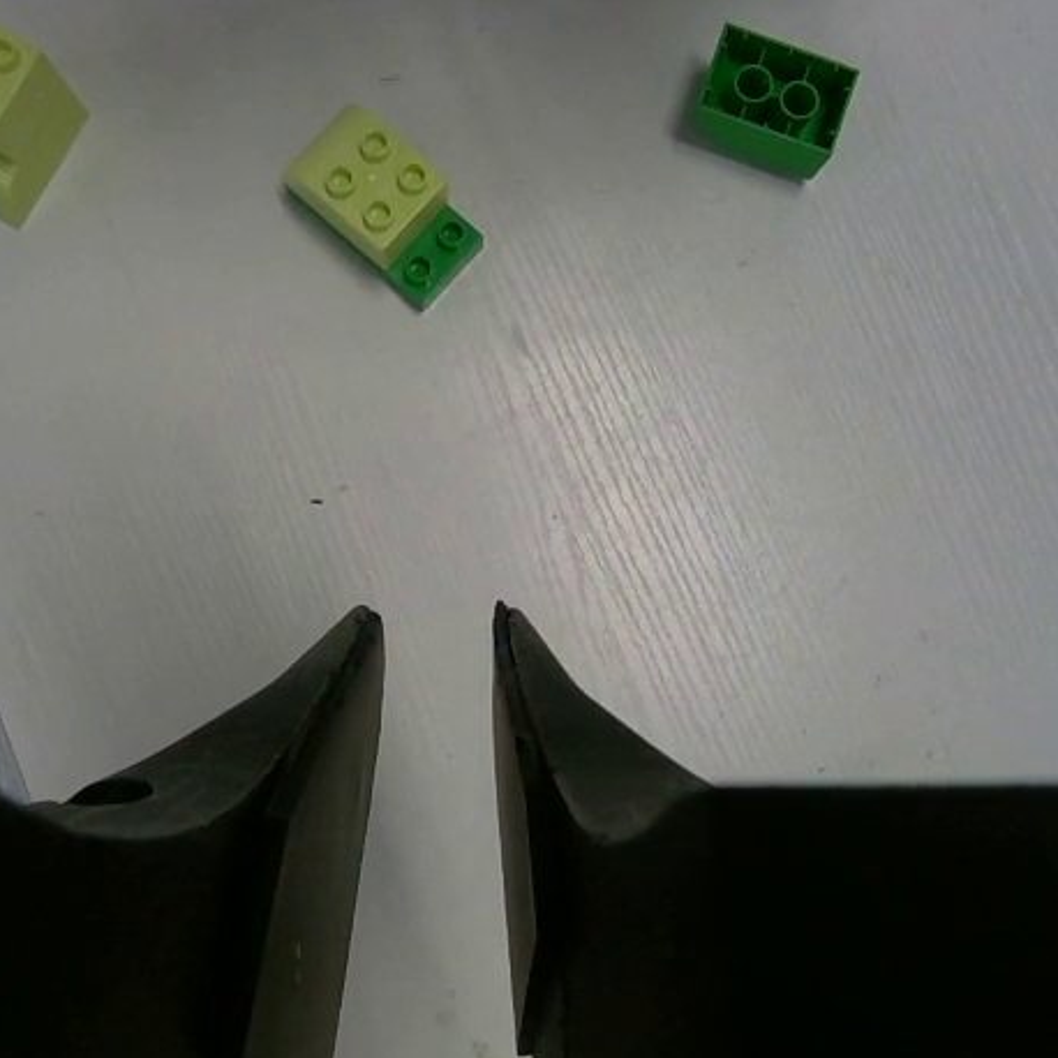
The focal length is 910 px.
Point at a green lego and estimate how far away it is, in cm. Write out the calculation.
Position in the image: (775, 100)
Edge pixels: (704, 80), (839, 129)
Span in pixels = √((839 - 704)² + (129 - 80)²) = 144 px
True span ≈ 4.8 cm
Distance = focal length × true span / span in pixels = 910 × 4.8 / 144 = 30.3 cm
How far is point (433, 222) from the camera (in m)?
0.304
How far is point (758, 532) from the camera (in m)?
0.309
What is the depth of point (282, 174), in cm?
29.8
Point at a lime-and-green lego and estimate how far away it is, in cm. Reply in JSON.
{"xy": [8, 116], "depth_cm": 27.7}
